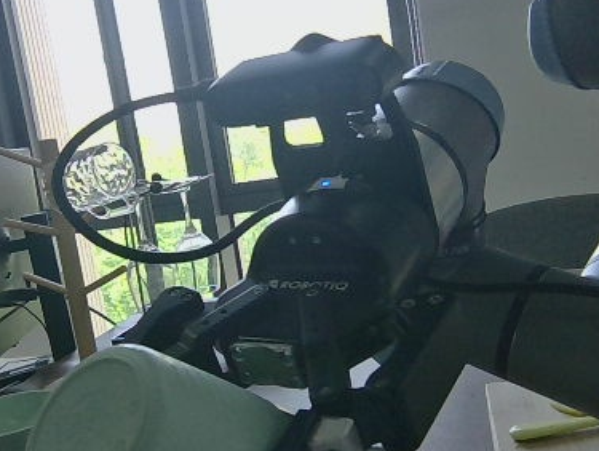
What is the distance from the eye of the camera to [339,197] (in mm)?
324

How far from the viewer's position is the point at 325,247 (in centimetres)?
30.7

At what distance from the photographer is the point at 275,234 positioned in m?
0.32

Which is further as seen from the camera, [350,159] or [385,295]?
[350,159]

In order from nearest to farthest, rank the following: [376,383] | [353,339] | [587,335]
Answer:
[376,383] → [353,339] → [587,335]

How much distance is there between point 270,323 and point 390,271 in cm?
5.3

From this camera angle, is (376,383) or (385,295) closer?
(376,383)

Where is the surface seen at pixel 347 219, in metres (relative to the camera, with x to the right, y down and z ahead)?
(0.020, -0.002, 0.310)

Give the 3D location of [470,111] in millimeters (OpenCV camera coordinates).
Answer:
(93, -62, 414)

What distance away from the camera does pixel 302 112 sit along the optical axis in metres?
0.31

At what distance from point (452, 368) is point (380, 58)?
124 mm

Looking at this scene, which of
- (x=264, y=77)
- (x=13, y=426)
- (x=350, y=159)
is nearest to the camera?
(x=264, y=77)

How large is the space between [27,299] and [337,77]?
1106mm

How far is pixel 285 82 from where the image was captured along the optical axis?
1.005 ft

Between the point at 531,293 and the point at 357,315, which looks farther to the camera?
the point at 531,293

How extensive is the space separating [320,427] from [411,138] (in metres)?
0.14

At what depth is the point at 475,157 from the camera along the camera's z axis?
0.40 m

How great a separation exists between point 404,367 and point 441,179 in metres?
0.14

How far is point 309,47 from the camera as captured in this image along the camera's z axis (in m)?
0.31

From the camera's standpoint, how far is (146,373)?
8.43 inches

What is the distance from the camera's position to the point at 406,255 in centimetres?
31.7

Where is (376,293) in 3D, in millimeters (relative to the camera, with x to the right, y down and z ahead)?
(30, 27, 293)

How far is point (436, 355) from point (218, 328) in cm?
8.8
